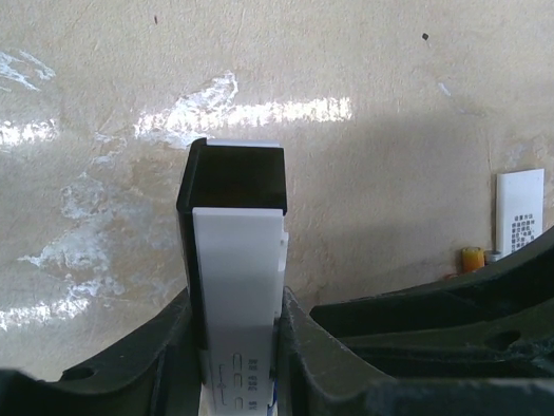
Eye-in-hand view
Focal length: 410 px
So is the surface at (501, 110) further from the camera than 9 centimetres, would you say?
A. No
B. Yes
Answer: B
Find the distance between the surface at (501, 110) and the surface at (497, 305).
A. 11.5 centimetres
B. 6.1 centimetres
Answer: A
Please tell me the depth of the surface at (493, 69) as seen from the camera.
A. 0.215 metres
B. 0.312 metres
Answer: A
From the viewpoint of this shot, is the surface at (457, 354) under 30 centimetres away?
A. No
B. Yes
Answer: B
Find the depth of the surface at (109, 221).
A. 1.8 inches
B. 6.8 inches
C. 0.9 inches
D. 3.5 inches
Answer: B
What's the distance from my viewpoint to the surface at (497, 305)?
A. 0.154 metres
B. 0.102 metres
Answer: A
